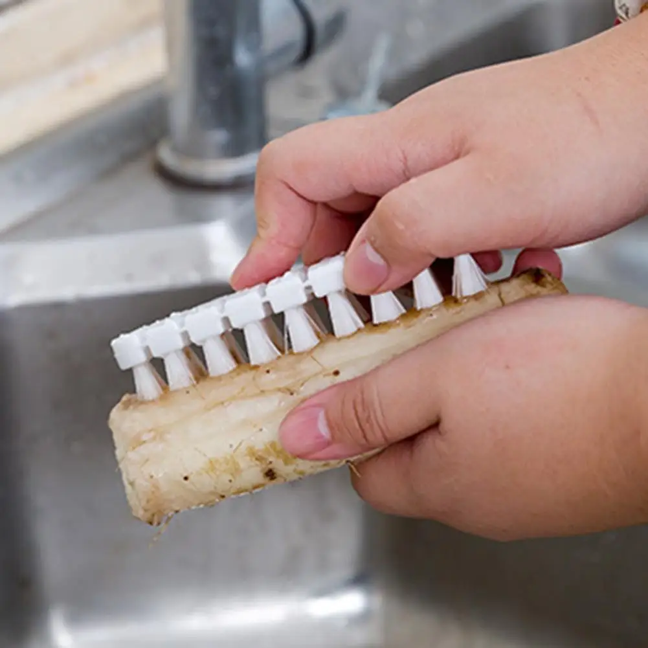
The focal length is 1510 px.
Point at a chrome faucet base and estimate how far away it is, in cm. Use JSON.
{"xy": [206, 167], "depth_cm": 76.8}
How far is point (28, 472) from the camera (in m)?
0.74
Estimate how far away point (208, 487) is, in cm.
58.3
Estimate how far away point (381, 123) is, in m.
0.60
